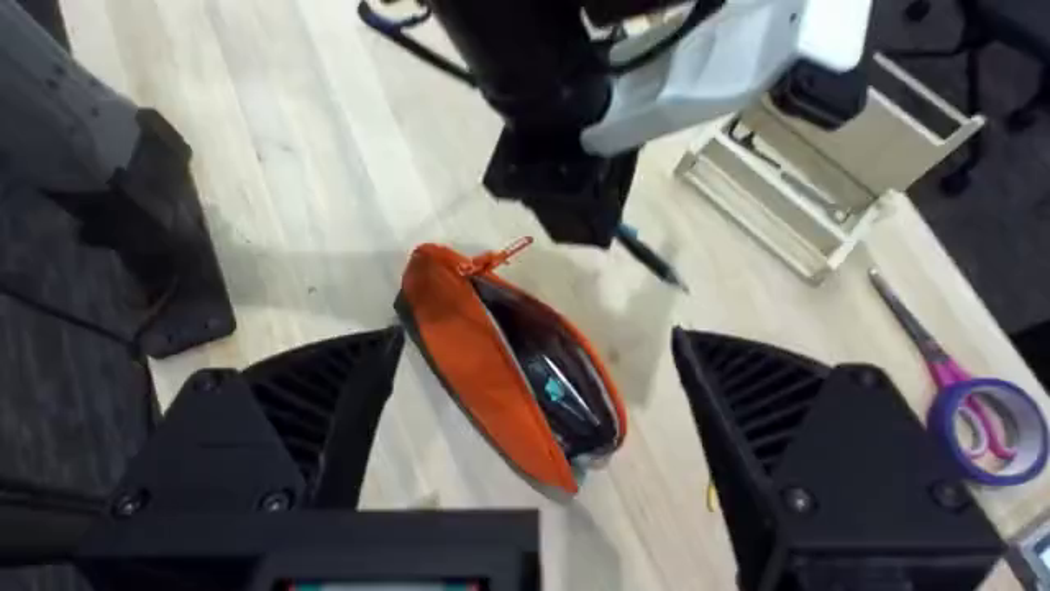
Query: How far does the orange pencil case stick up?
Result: 0.095 m
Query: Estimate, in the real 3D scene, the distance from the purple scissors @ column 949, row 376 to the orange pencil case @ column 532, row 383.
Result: 0.411 m
